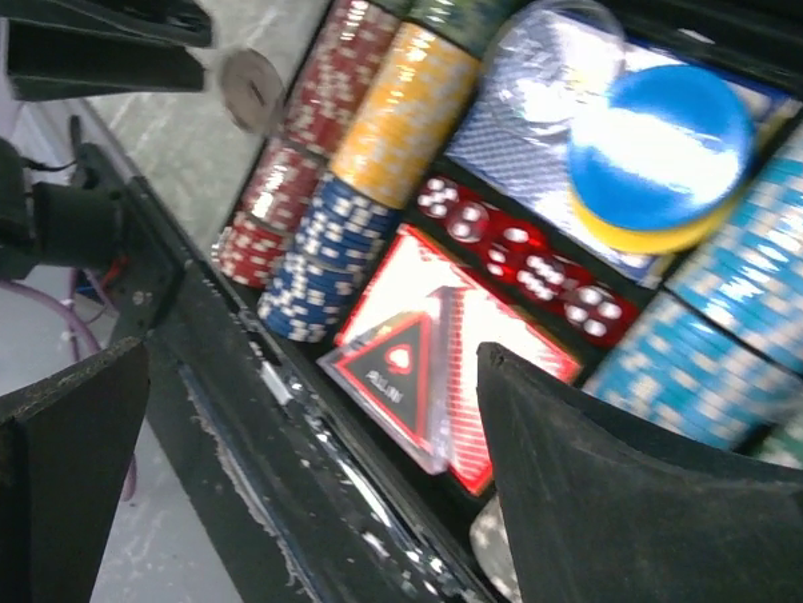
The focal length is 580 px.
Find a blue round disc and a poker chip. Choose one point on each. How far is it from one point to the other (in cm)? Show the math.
Blue round disc: at (660, 146), depth ≈ 17.0 cm
Poker chip: at (680, 375), depth ≈ 15.7 cm
Gap across the image ≈ 6.6 cm
Depth gap = 17.0 - 15.7 = 1.3 cm
Distance = √(gap across the image² + depth gap²) = √(6.6² + 1.3²) = 6.7 cm
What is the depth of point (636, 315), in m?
0.184
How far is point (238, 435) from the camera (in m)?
0.354
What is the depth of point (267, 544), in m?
0.325
